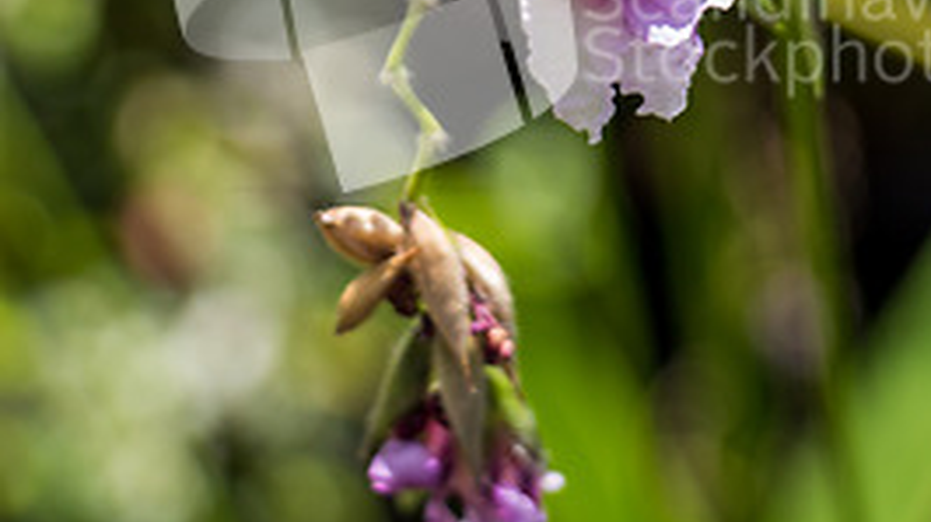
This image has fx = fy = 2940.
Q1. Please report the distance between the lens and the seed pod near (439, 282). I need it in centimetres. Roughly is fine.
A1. Approximately 25 centimetres.

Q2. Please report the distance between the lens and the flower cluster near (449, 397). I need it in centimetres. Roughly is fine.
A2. Approximately 25 centimetres.

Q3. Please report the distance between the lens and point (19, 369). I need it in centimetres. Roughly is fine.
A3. Approximately 48 centimetres.

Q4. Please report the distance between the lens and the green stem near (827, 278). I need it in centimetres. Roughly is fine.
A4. Approximately 32 centimetres.

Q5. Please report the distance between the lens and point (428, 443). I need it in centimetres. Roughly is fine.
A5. Approximately 26 centimetres.

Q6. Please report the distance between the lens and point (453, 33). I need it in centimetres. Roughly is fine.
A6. Approximately 26 centimetres.

